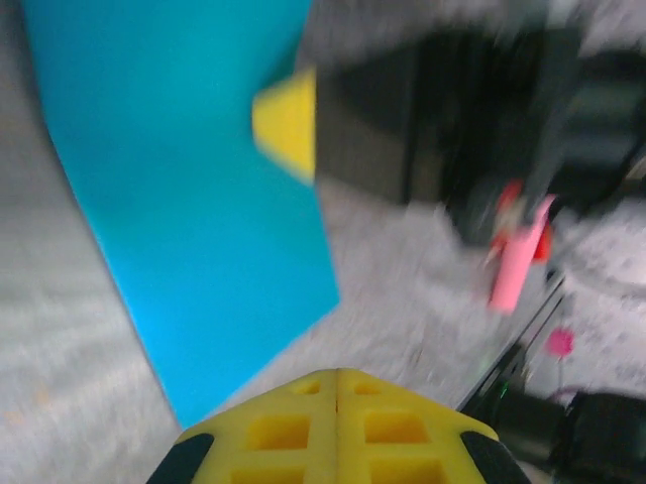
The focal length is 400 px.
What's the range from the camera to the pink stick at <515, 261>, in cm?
roughly 37.2 cm

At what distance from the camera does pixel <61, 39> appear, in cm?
roughly 11.3 cm

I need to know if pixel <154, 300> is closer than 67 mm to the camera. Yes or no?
no

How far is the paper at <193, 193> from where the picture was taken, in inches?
roughly 5.8 in

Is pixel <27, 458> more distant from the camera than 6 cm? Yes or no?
yes

